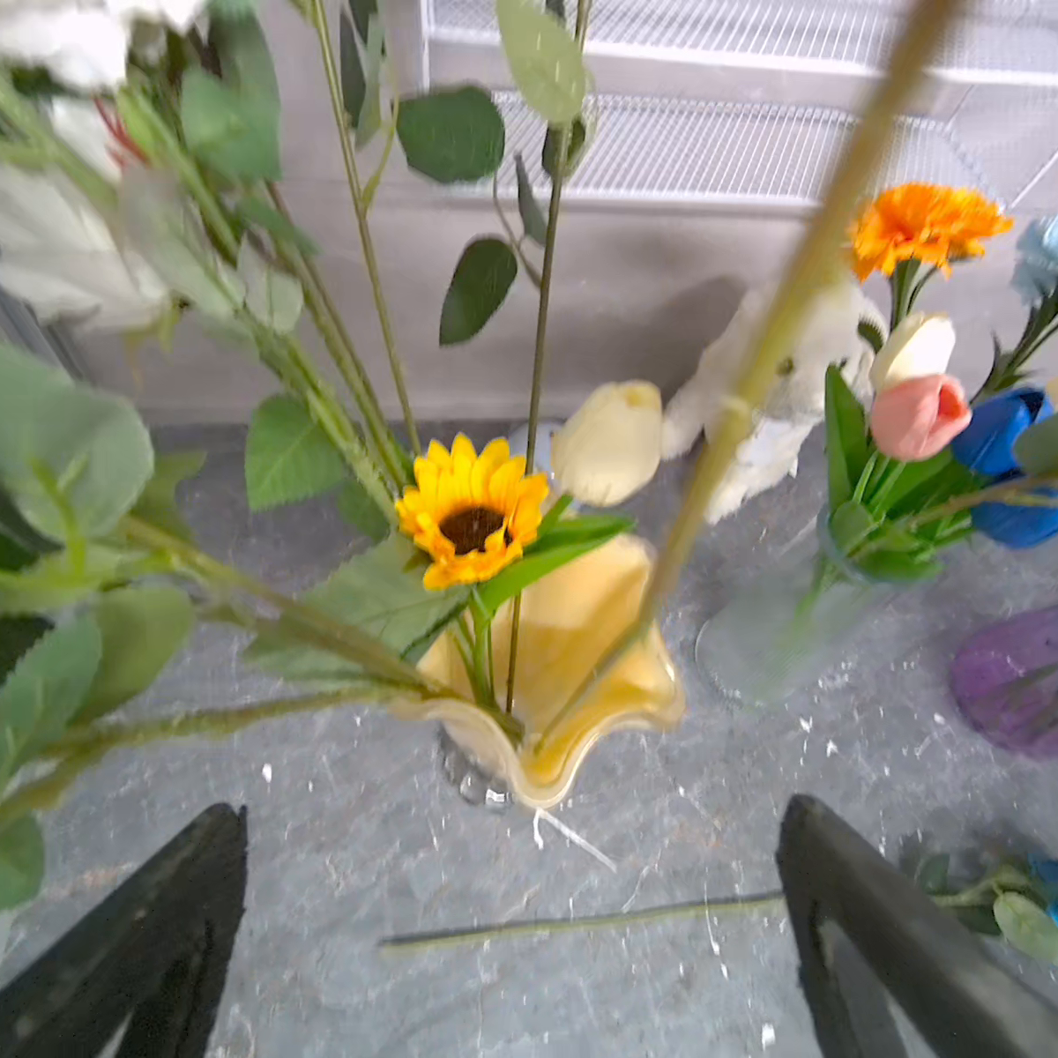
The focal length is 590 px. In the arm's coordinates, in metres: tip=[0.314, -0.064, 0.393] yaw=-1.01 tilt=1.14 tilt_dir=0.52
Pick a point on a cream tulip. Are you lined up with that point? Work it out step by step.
Cream tulip: at (608, 443)
Spot straight below the gripper: (459, 968)
Offset right in the image ≈ 0.036 m
Offset up in the image ≈ 0.119 m
Image right, in the arm's axes = (cos(yaw), sin(yaw)) = (cos(-1.01), sin(-1.01)) = (0.532, -0.847)
Image up, in the arm's axes = (-sin(yaw), cos(yaw)) = (0.847, 0.532)
Move = offset right × image right + offset up × image up = 0.036 × (0.532, -0.847) + 0.119 × (0.847, 0.532) = (0.120, 0.033) m
New position = tip + move = (0.314, -0.064) + (0.120, 0.033) = (0.434, -0.031) m
Distance to move = √(0.120² + 0.033²) = 0.124 m
Lined up (within 0.02 m)? 0.124 ≥ 0.02, so no
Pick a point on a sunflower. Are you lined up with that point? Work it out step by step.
Sunflower: at (473, 521)
Spot straight below the gripper: (459, 968)
Offset right in the image ≈ -0.007 m, after correcting for the viewing angle (in raw pixels, the point is right of the landing spot)
Offset up in the image ≈ 0.141 m
Image right, in the arm's axes = (cos(yaw), sin(yaw)) = (cos(-1.01), sin(-1.01)) = (0.532, -0.847)
Image up, in the arm's axes = (-sin(yaw), cos(yaw)) = (0.847, 0.532)
Move = offset right × image right + offset up × image up = -0.007 × (0.532, -0.847) + 0.141 × (0.847, 0.532) = (0.116, 0.081) m
New position = tip + move = (0.314, -0.064) + (0.116, 0.081) = (0.430, 0.017) m
Distance to move = √(0.116² + 0.081²) = 0.141 m
Lined up (within 0.02 m)? 0.141 ≥ 0.02, so no
